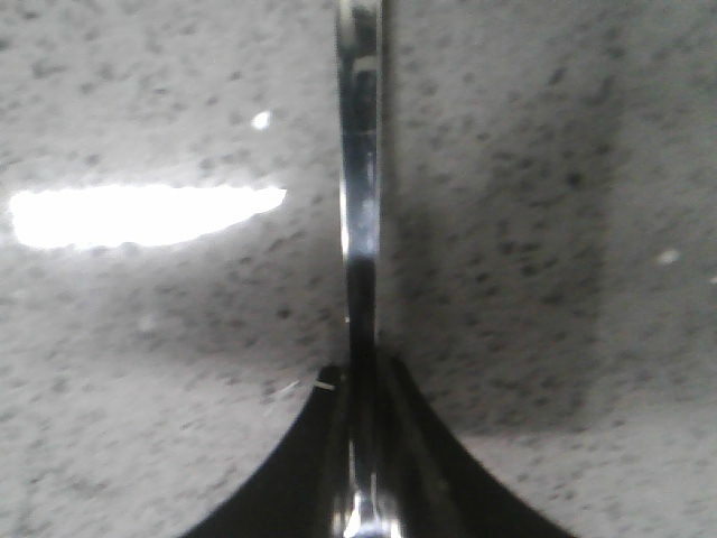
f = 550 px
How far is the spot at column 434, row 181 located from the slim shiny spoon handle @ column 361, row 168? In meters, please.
0.016 meters
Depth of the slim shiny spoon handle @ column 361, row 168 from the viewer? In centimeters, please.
10.7 centimeters
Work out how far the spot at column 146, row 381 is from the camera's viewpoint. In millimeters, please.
126 millimeters
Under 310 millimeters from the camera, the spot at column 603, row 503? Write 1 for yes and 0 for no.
1
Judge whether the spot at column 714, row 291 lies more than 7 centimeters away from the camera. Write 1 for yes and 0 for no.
1
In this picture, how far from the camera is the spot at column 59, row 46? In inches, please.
4.0 inches
